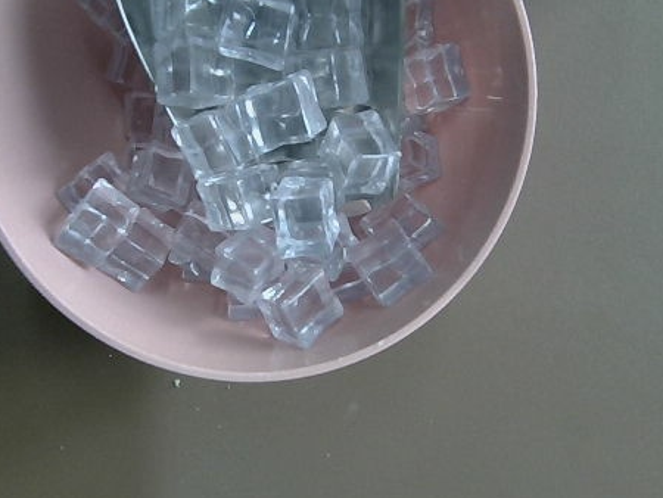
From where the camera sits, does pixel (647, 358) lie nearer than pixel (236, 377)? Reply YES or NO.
NO

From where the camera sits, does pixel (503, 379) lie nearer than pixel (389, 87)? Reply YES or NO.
NO

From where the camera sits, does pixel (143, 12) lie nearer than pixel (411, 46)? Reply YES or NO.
YES

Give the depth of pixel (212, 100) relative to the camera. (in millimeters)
240 mm

